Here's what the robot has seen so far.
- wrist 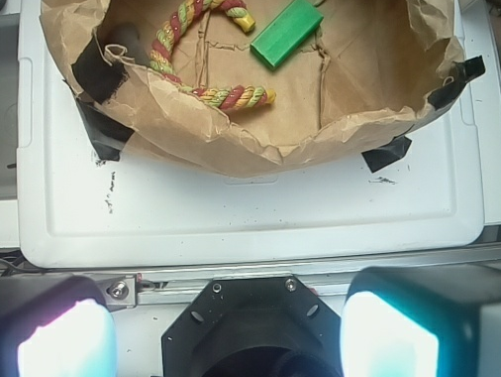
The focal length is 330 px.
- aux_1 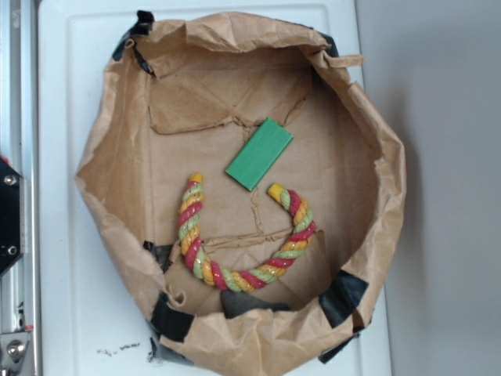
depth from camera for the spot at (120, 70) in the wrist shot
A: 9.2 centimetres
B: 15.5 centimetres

B

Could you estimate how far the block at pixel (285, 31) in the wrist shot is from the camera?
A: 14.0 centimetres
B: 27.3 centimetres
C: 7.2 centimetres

B

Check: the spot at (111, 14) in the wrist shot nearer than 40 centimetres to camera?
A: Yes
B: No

A

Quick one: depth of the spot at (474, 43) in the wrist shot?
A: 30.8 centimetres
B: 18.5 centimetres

A

